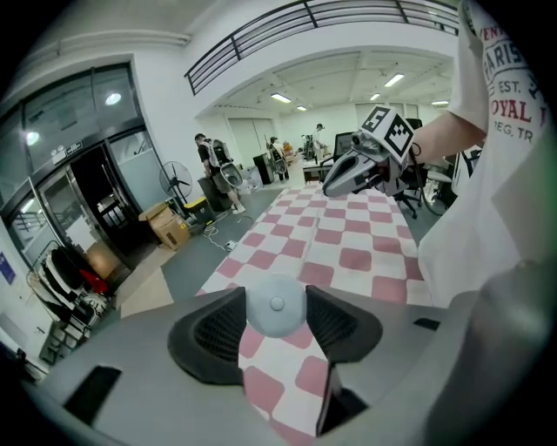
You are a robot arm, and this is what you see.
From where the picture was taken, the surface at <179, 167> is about 7 ft away.
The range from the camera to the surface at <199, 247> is 6 ft.
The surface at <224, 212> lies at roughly 9 ft from the camera.
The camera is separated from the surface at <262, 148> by 17 ft.
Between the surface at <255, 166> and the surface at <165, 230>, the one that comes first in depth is the surface at <165, 230>.
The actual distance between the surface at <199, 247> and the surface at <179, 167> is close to 6 ft.
